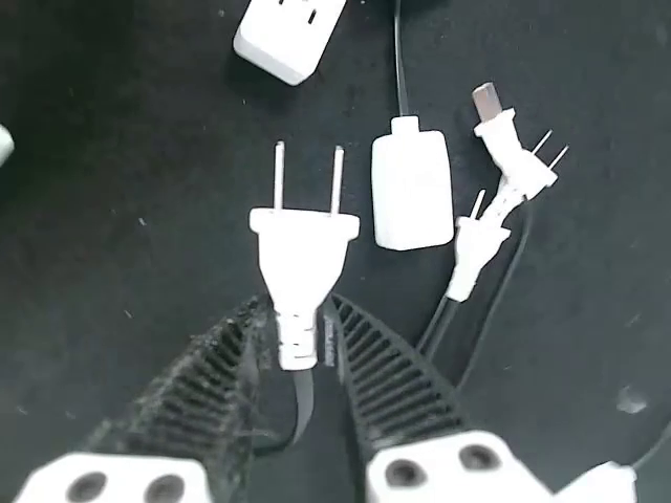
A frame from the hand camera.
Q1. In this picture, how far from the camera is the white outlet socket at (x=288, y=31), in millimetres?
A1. approximately 165 mm

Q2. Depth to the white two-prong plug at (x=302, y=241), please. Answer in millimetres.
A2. approximately 104 mm

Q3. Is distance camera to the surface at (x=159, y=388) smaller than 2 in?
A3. no

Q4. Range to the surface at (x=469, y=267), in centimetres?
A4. approximately 22.4 cm

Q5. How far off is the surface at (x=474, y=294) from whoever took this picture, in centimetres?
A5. approximately 24.2 cm

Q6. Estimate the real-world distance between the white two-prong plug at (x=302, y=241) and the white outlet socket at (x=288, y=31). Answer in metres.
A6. approximately 0.096 m

